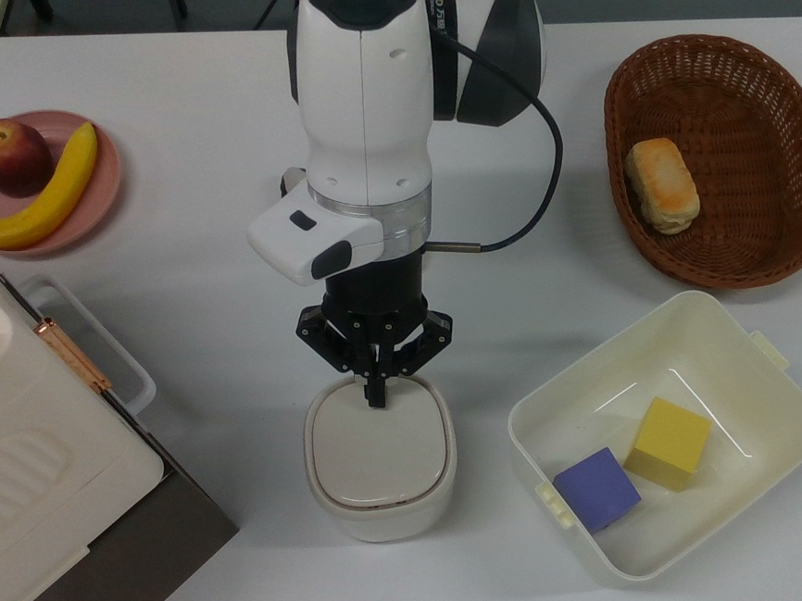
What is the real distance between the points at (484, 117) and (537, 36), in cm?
7.1
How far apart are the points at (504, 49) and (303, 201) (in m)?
0.173
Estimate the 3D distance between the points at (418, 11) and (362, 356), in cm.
28.4
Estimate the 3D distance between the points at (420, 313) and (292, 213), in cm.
13.6
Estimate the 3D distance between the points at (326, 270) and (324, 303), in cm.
9.9
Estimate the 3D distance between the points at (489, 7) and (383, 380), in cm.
30.9
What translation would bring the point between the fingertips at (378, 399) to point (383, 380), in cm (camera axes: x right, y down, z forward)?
0.8, -1.9, -2.9
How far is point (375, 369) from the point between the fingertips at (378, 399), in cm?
3.7
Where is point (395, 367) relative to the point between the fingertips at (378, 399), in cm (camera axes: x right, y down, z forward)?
1.9, -3.0, -3.7
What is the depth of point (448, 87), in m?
0.582
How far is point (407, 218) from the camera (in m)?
0.563
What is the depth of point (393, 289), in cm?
60.5
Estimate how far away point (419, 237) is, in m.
0.586
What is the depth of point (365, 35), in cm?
47.5
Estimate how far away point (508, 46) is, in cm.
56.8
